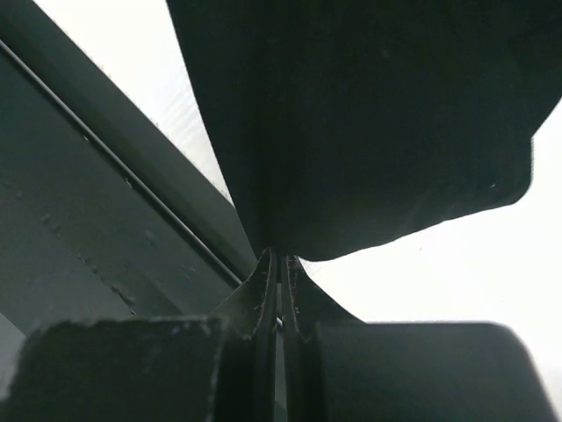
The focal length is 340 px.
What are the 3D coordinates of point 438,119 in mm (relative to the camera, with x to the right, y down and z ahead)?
(95, -55, 211)

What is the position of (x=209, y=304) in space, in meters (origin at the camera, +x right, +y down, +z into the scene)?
(-0.048, 0.062, 0.234)

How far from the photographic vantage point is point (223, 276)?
9.22 inches

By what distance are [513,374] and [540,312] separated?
0.268 meters

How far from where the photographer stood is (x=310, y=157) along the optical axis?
0.210m

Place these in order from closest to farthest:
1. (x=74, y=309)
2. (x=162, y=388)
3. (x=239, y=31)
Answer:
(x=162, y=388) < (x=239, y=31) < (x=74, y=309)

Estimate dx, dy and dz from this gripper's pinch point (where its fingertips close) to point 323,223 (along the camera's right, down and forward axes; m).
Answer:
(0.027, -0.010, 0.068)

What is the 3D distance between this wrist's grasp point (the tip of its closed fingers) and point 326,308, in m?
0.065

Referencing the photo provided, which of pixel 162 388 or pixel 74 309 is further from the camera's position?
pixel 74 309

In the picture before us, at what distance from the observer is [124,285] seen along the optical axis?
0.231 m

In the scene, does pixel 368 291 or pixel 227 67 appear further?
pixel 368 291

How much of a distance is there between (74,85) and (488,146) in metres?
0.259

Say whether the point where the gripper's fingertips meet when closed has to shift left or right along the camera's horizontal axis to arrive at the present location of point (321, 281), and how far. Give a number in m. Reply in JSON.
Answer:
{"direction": "right", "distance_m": 0.029}

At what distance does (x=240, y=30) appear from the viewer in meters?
0.205

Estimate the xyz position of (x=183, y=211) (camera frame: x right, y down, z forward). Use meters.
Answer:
(-0.063, 0.000, 0.228)

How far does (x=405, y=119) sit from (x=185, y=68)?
0.139m

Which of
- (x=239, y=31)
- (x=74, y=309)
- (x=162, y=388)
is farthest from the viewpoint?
(x=74, y=309)

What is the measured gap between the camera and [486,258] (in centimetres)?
23.7

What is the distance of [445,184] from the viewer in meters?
0.218

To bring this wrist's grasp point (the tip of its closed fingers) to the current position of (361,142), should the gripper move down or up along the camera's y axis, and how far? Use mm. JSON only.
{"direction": "up", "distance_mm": 59}

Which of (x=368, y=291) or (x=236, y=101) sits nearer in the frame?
(x=236, y=101)

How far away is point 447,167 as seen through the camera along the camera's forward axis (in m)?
0.216

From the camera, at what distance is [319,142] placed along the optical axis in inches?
8.22

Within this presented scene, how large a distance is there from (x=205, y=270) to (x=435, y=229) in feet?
0.510

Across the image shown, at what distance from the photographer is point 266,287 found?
0.102 metres

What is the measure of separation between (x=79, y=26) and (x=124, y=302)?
175 millimetres

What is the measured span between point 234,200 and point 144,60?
0.339ft
